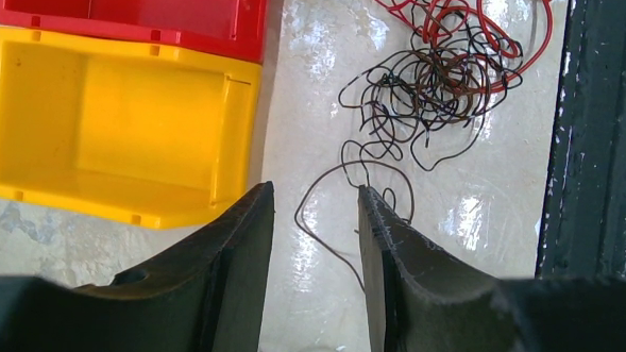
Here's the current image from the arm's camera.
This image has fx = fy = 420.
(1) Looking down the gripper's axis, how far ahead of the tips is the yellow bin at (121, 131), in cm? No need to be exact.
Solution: 15 cm
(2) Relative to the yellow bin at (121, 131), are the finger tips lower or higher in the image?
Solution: Lower
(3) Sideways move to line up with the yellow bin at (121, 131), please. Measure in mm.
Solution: Left by 177 mm
